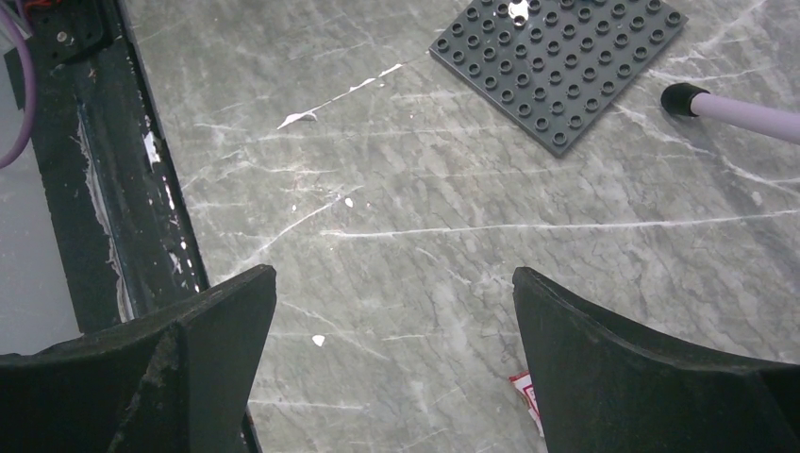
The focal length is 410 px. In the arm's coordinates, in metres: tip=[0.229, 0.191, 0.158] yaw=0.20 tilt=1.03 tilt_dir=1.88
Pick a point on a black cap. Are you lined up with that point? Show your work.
Black cap: pixel (678, 93)
Going straight down, the gripper lands at: (440, 281)
Error right in the image ≈ 0.160 m
Error up in the image ≈ 0.120 m
Image right, in the arm's axes = (cos(yaw), sin(yaw)) = (cos(0.20), sin(0.20)) = (0.980, 0.199)
Image up, in the arm's axes = (-sin(yaw), cos(yaw)) = (-0.199, 0.980)
Move = error right × image right + error up × image up = 0.160 × (0.980, 0.199) + 0.120 × (-0.199, 0.980) = (0.133, 0.149) m
Target = tip + move = (0.229, 0.191) + (0.133, 0.149) = (0.362, 0.340) m
Distance to move = √(0.133² + 0.149²) = 0.200 m
Lined up (within 0.02 m)? 0.200 ≥ 0.02, so no
